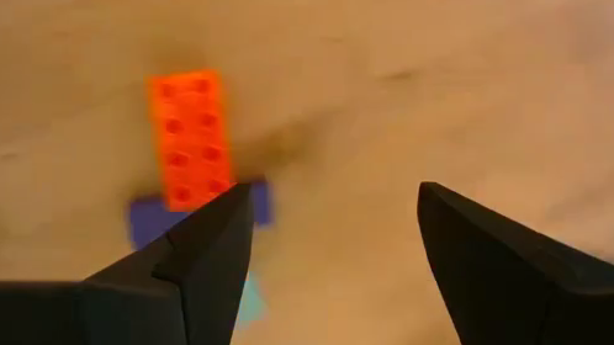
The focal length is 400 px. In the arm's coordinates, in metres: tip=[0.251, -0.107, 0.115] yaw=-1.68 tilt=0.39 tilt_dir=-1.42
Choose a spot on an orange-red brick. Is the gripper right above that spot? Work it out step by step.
Orange-red brick: at (188, 139)
Where the gripper would land: (225, 113)
Error right in the picture ≈ -0.025 m
Error up in the picture ≈ -0.006 m
Picture right, in the arm's axes = (cos(yaw), sin(yaw)) = (cos(-1.68), sin(-1.68)) = (-0.109, -0.994)
Picture up, in the arm's axes = (-sin(yaw), cos(yaw)) = (0.994, -0.109)
Move = error right × picture right + error up × picture up = -0.025 × (-0.109, -0.994) + (-0.006) × (0.994, -0.109) = (-0.003, 0.026) m
New position = tip + move = (0.251, -0.107) + (-0.003, 0.026) = (0.248, -0.081) m
Length of the move = √((-0.003)² + 0.026²) = 0.026 m
Lined up (within 0.02 m)? 0.026 ≥ 0.02, so no
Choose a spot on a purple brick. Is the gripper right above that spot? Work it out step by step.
Purple brick: at (155, 222)
Where the gripper would land: (225, 113)
Error right in the picture ≈ -0.042 m
Error up in the picture ≈ -0.054 m
Picture right, in the arm's axes = (cos(yaw), sin(yaw)) = (cos(-1.68), sin(-1.68)) = (-0.109, -0.994)
Picture up, in the arm's axes = (-sin(yaw), cos(yaw)) = (0.994, -0.109)
Move = error right × picture right + error up × picture up = -0.042 × (-0.109, -0.994) + (-0.054) × (0.994, -0.109) = (-0.049, 0.048) m
New position = tip + move = (0.251, -0.107) + (-0.049, 0.048) = (0.202, -0.059) m
Length of the move = √((-0.049)² + 0.048²) = 0.069 m
Lined up (within 0.02 m)? 0.069 ≥ 0.02, so no
